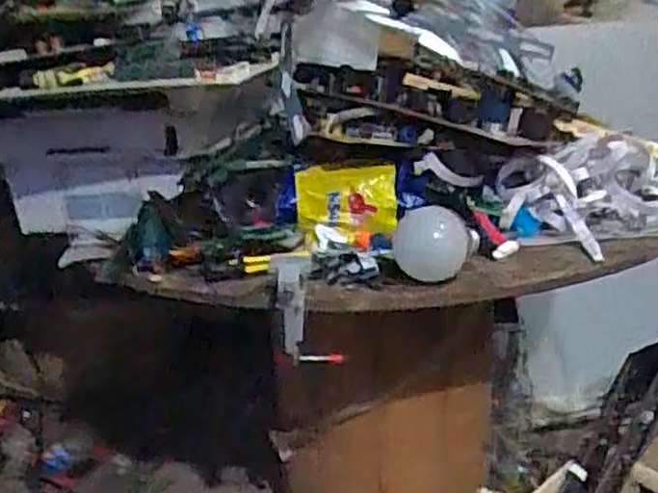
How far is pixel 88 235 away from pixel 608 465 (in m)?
0.67

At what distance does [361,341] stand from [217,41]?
42.2 centimetres

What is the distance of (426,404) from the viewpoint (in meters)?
0.90

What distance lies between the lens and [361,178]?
746mm

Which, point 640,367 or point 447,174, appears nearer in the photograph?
point 447,174

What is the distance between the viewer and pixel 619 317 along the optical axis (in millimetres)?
1301

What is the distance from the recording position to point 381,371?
1.02 metres

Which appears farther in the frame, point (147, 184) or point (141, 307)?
point (141, 307)

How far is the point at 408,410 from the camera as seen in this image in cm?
89.3

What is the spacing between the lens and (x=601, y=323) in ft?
4.33

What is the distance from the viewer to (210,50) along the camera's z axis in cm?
78.7

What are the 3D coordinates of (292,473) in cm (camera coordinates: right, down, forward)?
(-4.7, 29.1, 98.0)

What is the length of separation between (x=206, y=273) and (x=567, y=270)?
1.078 ft

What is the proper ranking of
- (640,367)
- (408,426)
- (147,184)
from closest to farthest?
(147,184), (408,426), (640,367)

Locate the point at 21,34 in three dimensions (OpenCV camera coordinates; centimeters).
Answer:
(-30.5, -21.1, 77.1)

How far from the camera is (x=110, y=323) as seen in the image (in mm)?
1302

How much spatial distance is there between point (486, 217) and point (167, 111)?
0.33 meters

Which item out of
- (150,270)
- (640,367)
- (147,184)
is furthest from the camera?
(640,367)

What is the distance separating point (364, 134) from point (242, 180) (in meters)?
0.13

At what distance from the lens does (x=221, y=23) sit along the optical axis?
0.81m

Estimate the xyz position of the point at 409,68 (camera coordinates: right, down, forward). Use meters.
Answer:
(0.101, -0.223, 0.951)

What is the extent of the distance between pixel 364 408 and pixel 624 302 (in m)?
0.60
